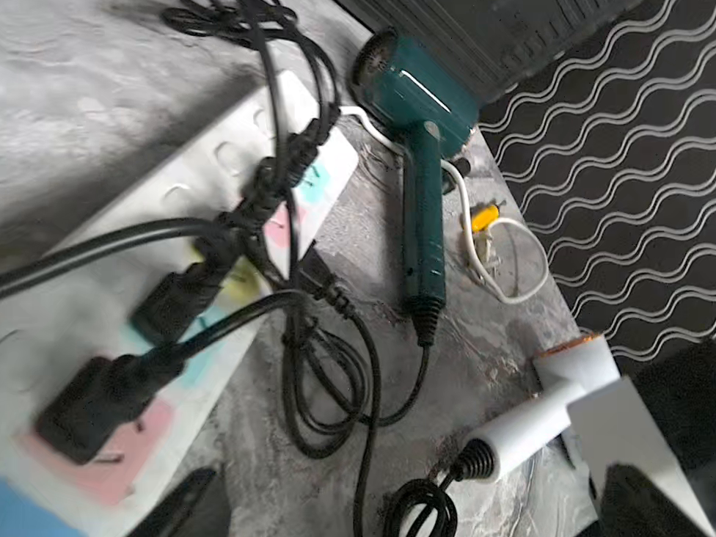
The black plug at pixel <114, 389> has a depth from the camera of 144 millimetres.
